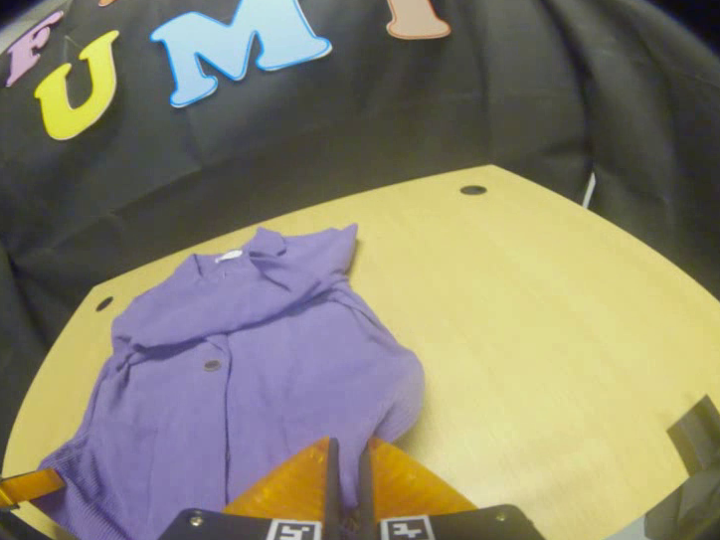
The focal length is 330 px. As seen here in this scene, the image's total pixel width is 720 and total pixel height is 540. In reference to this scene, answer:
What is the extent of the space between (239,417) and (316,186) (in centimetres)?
56.3

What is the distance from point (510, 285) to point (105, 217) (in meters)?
0.876

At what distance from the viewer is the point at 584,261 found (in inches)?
13.75

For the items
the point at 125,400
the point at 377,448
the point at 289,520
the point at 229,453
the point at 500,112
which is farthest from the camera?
the point at 500,112

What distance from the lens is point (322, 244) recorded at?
0.480 m

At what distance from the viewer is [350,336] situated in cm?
30.9

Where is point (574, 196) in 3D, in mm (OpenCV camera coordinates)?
(553, -228, 673)

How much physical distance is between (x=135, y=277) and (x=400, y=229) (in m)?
0.624

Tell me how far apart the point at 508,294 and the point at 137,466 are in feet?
1.458

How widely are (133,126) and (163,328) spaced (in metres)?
0.554

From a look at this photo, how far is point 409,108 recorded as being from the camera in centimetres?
61.1

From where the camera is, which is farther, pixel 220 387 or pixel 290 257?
pixel 290 257

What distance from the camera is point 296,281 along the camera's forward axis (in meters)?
0.387

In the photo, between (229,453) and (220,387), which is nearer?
(229,453)

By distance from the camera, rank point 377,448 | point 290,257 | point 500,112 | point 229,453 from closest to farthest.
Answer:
point 377,448, point 229,453, point 290,257, point 500,112

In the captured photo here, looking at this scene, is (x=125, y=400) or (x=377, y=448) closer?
(x=377, y=448)

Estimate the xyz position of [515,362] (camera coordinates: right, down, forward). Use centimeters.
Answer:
(14.2, 9.2, 25.3)

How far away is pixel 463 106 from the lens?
0.621 meters

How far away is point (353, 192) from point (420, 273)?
37.2cm

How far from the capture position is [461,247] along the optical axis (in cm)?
43.8

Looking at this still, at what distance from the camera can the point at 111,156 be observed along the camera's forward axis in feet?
1.770

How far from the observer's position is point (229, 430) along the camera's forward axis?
231 millimetres

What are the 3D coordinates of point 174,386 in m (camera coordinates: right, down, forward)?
(-0.204, 0.141, 0.286)
